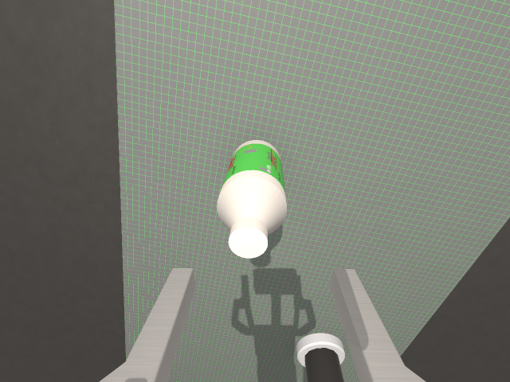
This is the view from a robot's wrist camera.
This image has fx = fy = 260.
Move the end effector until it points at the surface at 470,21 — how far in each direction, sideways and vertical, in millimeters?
Right by 208mm / up by 132mm

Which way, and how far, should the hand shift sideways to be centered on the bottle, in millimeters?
Left by 8mm

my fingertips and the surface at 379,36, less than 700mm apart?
Yes

